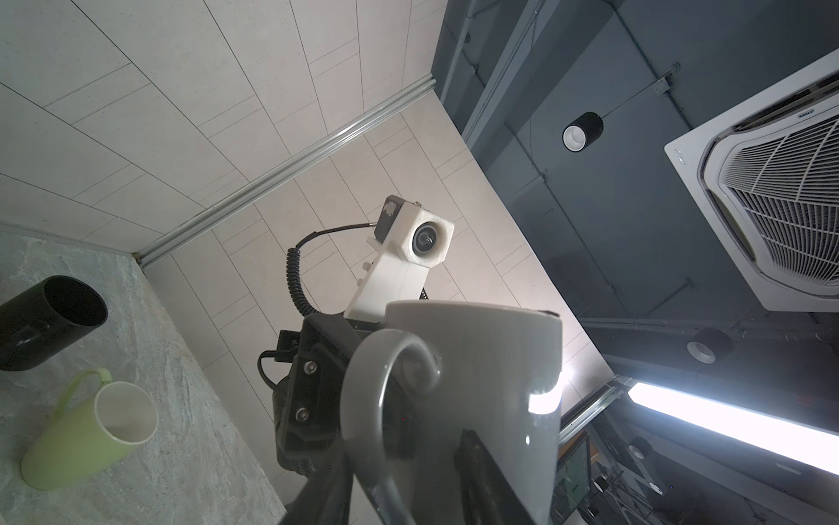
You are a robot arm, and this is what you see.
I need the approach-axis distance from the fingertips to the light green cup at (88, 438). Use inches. 6.5 in.
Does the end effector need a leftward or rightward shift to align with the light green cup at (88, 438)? Left.
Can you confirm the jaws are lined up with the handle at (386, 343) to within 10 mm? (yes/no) No.
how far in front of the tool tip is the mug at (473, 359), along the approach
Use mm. 12 mm.
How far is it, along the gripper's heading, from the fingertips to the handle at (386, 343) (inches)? 0.4 in.
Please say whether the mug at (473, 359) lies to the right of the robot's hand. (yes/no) Yes.
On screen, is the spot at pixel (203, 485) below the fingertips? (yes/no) Yes.
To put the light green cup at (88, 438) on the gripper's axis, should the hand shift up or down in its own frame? Down.
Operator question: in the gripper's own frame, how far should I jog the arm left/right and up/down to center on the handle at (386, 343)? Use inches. 0.2 in to the left, 1.2 in up.
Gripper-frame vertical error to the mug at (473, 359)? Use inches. 0.9 in up.
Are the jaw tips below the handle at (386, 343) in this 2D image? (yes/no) Yes.
